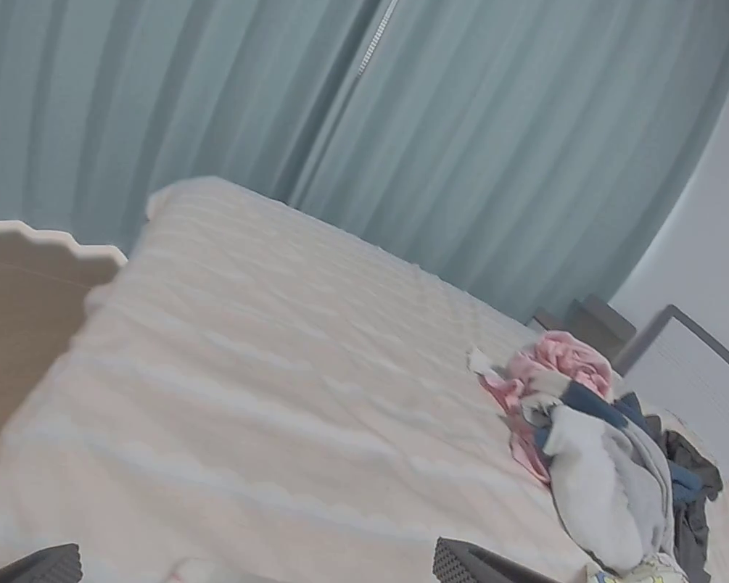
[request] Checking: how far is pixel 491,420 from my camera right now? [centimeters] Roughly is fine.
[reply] about 48 centimeters
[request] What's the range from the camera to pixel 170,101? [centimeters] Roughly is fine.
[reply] about 99 centimeters
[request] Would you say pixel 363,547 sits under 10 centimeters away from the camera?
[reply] no
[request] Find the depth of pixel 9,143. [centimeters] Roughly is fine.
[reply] about 84 centimeters
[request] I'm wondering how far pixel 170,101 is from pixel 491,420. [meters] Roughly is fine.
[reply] about 1.16 meters
